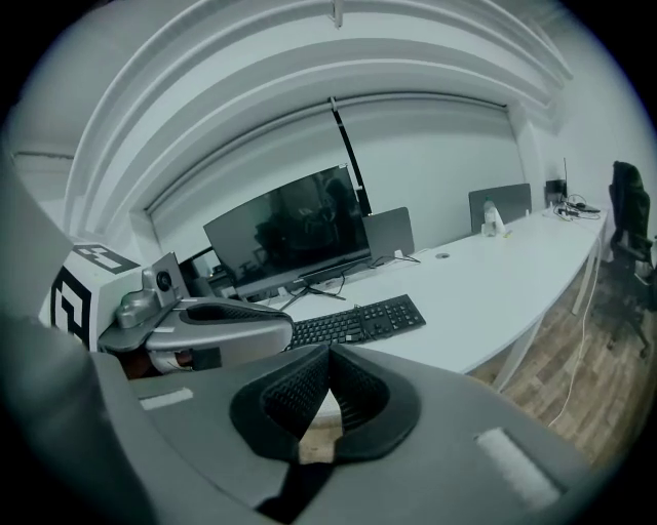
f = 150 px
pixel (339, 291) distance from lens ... 66.7 centimeters
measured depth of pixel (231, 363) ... 8.4 centimeters
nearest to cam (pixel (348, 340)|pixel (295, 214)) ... Pixel (348, 340)
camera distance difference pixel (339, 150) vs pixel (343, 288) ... 15.2 centimeters
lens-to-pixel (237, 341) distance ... 8.8 centimeters
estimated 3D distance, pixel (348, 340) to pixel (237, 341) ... 33.5 centimeters
